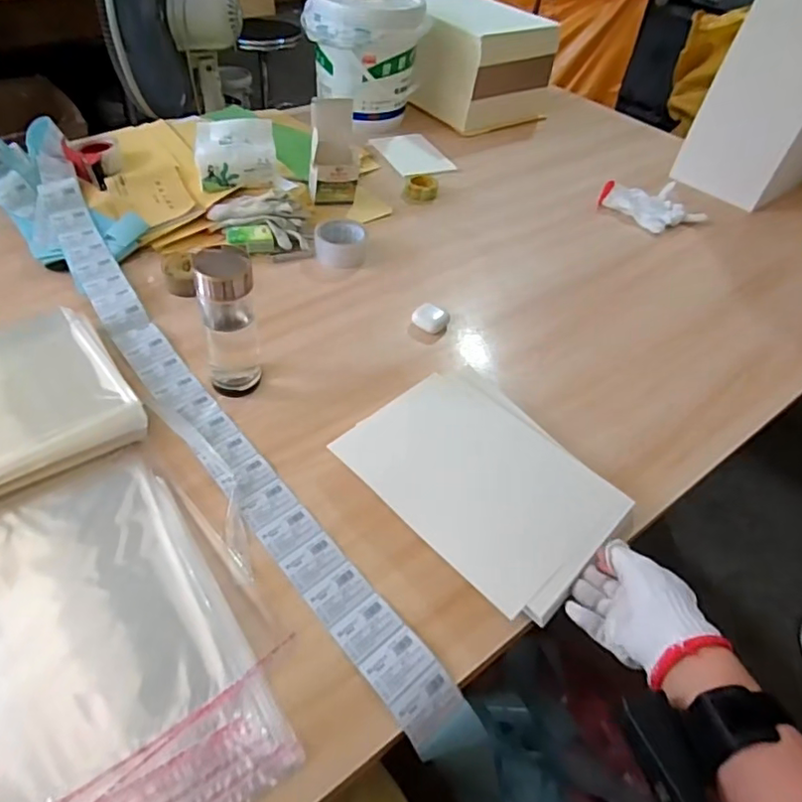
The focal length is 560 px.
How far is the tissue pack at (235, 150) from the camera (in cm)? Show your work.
Endpoints: (194, 154), (276, 154)
Actual size ≈ 15.1 cm
Size in pixels = 276 - 194 = 82 px
Depth = focal length · actual size / size in pixels = 560 · 15.1 / 82 = 103.1 cm
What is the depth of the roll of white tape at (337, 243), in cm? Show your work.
Endpoints: (314, 241), (366, 241)
Actual size ≈ 8.8 cm
Size in pixels = 366 - 314 = 52 px
Depth = focal length · actual size / size in pixels = 560 · 8.8 / 52 = 94.8 cm
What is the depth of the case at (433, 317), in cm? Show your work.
Endpoints: (412, 312), (446, 329)
Actual size ≈ 5.7 cm
Size in pixels = √((446 - 412)² + (329 - 312)²) = 38 px
Depth = focal length · actual size / size in pixels = 560 · 5.7 / 38 = 84.0 cm
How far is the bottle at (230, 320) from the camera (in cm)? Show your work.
Endpoints: (220, 246), (241, 396)
Actual size ≈ 18.1 cm
Size in pixels = √((241 - 220)² + (396 - 246)²) = 151 px
Depth = focal length · actual size / size in pixels = 560 · 18.1 / 151 = 67.1 cm
